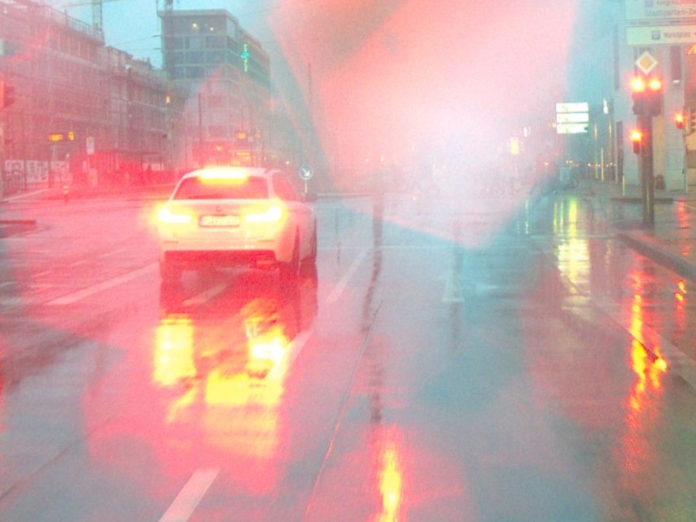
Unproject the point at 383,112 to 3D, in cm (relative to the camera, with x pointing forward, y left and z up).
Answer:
(6206, -157, 624)

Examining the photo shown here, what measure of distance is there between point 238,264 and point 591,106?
61.8 m

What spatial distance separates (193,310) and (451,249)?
200ft

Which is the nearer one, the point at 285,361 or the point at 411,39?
the point at 285,361

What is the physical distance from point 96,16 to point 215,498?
1089 inches

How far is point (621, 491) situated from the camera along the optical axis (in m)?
32.9

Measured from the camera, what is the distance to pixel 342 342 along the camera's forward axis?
18.6 meters

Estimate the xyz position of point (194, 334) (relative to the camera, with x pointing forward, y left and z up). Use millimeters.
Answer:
(18483, 1969, -897)

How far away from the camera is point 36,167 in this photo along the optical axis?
33.5m

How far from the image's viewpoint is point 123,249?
18508mm

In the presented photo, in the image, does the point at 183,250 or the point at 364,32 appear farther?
the point at 364,32

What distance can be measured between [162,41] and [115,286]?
53.1 ft

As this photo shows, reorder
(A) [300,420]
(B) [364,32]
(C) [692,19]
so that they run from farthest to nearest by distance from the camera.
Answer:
(B) [364,32], (C) [692,19], (A) [300,420]

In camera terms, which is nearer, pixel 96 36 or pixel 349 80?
pixel 96 36

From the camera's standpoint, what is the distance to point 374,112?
62064 millimetres

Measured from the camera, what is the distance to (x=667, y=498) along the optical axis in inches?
1290

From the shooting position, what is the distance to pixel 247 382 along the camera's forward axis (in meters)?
18.4

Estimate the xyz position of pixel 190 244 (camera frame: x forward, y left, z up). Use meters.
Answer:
(18.49, 2.02, 0.22)

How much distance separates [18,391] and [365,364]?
1714 cm

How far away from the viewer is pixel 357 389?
1842cm

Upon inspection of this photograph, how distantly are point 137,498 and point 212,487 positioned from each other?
1.26 ft

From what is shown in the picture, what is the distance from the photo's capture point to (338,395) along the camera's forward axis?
18.4 m

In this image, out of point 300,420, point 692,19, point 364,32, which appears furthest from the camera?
point 364,32
